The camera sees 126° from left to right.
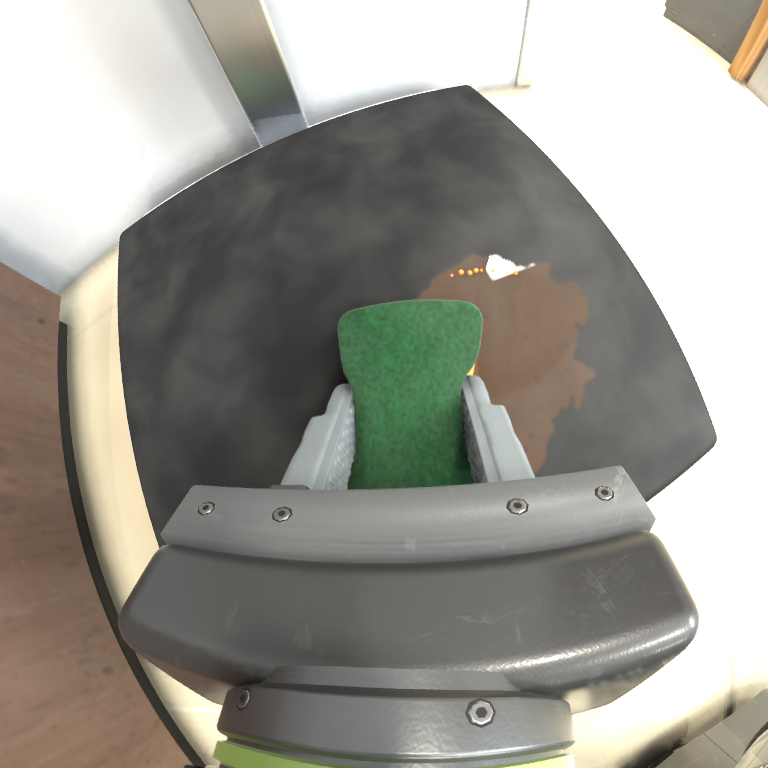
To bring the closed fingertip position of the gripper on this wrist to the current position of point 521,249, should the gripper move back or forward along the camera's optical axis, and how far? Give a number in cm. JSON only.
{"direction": "forward", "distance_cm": 2.5}

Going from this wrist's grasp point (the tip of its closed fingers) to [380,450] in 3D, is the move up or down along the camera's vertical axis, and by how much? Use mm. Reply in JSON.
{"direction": "down", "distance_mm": 20}

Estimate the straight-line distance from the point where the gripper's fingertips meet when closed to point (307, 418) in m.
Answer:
0.06

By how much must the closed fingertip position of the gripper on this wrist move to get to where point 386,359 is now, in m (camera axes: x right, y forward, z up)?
(-0.011, -0.015, 0.017)

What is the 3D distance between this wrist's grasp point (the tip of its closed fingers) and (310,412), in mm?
53

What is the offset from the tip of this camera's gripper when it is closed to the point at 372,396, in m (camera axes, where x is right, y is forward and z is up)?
(-0.016, -0.017, 0.002)

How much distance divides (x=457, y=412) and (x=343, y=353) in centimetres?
5.5

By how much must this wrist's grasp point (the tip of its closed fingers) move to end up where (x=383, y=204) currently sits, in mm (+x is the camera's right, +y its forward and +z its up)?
(-12, 42, 122)

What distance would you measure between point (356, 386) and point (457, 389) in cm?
4.3

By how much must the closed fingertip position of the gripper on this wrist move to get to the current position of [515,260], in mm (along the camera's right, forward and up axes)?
(65, 24, 79)

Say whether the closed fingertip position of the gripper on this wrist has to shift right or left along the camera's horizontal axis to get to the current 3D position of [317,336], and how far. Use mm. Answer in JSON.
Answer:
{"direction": "left", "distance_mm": 48}

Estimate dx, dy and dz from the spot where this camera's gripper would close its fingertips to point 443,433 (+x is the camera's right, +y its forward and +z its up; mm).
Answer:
(12, -24, -13)

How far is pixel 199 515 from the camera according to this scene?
0.234ft

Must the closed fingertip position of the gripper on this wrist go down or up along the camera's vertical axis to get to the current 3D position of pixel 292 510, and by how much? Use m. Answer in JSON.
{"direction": "down", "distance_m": 0.021}

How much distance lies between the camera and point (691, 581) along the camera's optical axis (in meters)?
0.19

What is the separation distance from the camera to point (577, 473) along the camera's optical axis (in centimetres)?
7.1

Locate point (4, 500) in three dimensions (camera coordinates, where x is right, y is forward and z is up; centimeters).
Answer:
(-32.2, 15.8, -9.9)

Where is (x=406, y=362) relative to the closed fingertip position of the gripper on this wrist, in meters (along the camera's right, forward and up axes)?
(-0.002, -0.017, 0.016)

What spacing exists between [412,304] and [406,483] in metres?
0.08

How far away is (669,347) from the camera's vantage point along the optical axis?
16.5cm
